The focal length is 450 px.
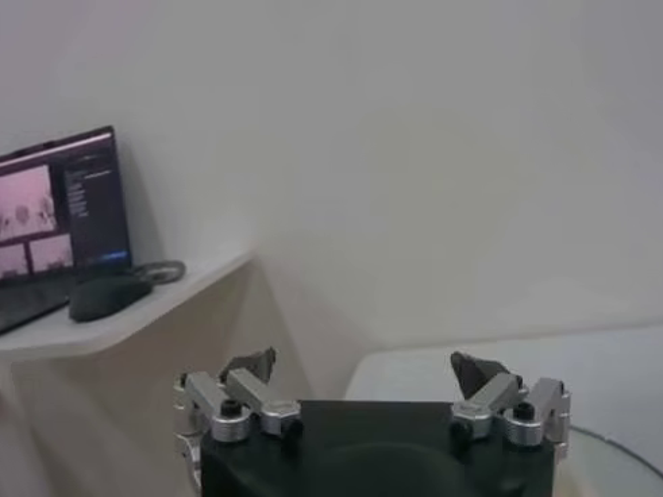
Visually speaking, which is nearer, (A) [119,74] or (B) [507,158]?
(B) [507,158]

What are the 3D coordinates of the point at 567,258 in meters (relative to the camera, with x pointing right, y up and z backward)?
(0.345, -0.015, -0.631)

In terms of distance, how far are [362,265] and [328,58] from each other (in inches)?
12.77

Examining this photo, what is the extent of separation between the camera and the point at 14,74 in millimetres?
853

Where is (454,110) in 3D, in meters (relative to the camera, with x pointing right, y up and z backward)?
(0.179, 0.200, -0.636)

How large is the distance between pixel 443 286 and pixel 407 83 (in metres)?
0.31

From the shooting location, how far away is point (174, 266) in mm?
640

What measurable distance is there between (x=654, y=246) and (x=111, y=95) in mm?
905

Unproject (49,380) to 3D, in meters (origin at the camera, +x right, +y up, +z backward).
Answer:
(-0.628, -0.293, -1.004)

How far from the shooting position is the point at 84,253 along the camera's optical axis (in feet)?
2.65

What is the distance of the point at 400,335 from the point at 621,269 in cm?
34.3

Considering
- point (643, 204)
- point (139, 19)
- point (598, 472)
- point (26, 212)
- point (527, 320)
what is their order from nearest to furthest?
point (598, 472)
point (643, 204)
point (527, 320)
point (139, 19)
point (26, 212)

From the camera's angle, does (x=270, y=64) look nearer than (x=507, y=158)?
No

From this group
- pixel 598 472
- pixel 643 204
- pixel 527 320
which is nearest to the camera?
pixel 598 472

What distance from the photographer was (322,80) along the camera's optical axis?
684 millimetres

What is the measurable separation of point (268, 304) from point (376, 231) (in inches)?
9.48

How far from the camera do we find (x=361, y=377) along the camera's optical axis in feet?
2.21

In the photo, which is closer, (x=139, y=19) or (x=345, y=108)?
(x=345, y=108)

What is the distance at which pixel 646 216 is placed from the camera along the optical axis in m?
0.59

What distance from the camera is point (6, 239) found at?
86.7 centimetres

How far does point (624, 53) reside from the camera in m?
0.56

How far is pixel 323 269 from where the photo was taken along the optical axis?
75.2cm

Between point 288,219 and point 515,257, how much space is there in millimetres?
366
